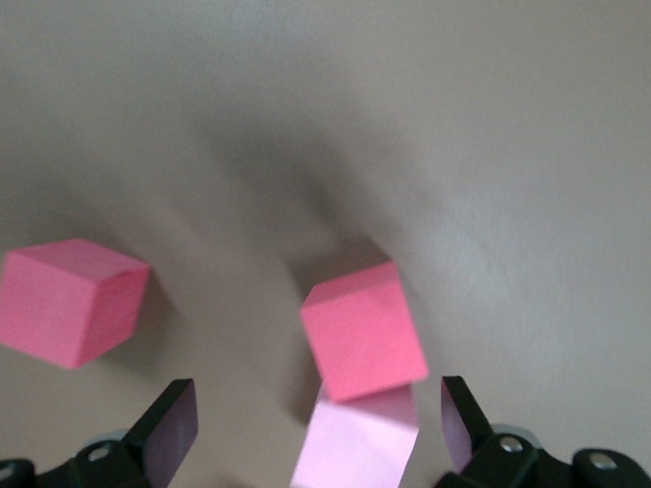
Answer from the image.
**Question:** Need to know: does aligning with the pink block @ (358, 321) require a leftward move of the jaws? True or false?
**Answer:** false

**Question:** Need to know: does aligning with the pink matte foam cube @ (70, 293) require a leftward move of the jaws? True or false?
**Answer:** true

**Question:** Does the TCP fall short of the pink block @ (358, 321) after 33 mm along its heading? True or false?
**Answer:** true

